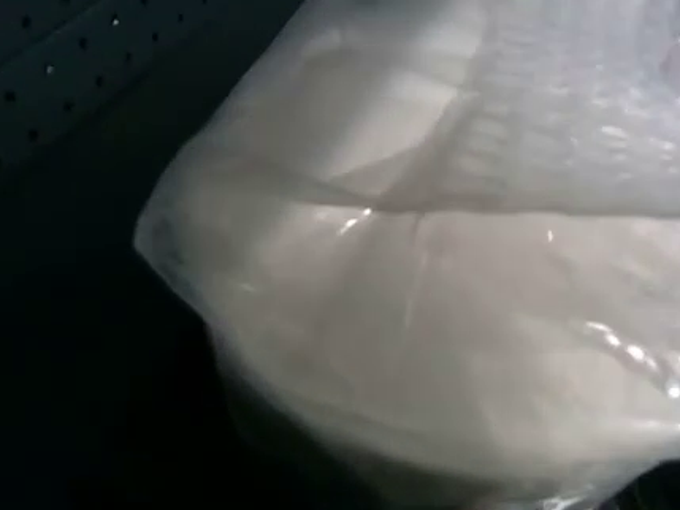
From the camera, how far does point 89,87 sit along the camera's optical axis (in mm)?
304

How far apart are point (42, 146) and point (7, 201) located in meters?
0.036

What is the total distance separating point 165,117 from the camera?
0.316 meters

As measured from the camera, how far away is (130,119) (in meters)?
0.313

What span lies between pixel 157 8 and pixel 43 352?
217mm

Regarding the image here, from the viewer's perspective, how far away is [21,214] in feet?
0.891

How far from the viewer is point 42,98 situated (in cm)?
28.2

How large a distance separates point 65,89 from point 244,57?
0.111 metres

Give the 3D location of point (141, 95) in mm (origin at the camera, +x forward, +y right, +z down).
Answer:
(324, -120, -97)

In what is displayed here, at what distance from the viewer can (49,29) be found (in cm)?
27.4

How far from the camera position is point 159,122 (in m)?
0.314

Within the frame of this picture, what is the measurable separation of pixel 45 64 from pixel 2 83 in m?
0.025

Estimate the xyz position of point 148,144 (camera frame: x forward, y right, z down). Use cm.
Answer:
(30.3, -10.9, -6.3)

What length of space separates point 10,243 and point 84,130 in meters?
0.079

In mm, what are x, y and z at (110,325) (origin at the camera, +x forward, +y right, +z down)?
(243, -105, 32)

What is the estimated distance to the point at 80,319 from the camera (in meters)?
0.245

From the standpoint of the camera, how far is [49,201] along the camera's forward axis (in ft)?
0.908

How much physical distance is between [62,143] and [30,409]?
5.90 inches
